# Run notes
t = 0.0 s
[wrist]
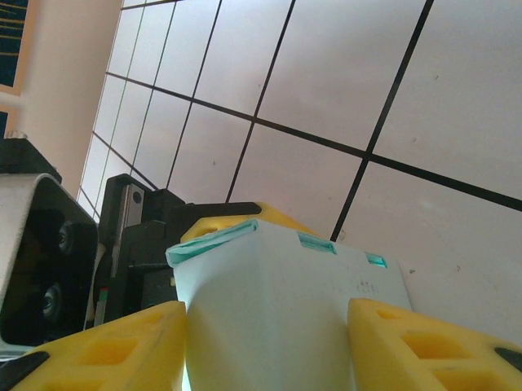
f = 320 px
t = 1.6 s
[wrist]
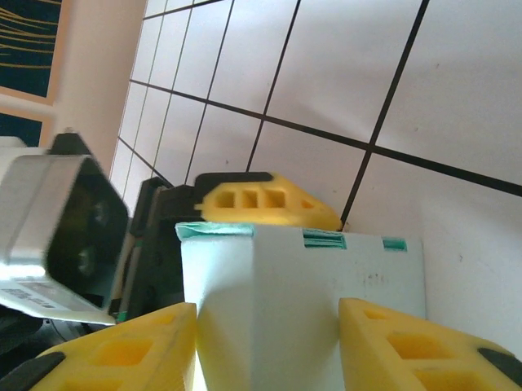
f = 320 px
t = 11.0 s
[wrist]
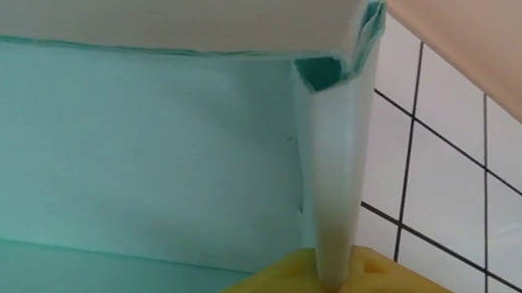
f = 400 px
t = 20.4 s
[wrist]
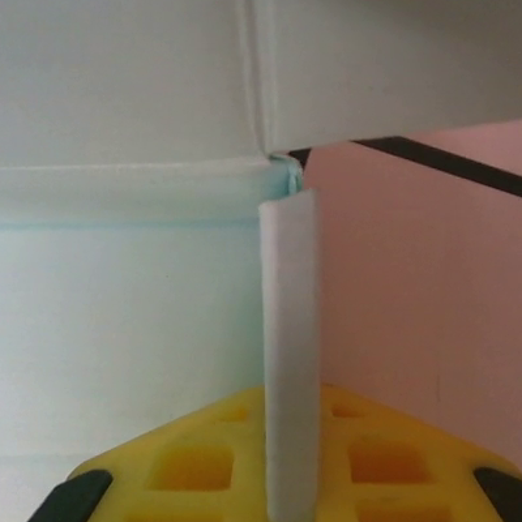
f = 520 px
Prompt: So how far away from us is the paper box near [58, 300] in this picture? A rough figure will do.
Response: approx. 0.10 meters

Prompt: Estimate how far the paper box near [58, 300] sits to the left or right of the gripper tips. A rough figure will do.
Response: left 0.04 meters

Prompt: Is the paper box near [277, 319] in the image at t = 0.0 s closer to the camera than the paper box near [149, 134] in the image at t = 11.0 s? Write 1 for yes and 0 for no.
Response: 1

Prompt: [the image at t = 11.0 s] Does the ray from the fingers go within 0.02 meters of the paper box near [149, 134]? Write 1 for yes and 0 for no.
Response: 0

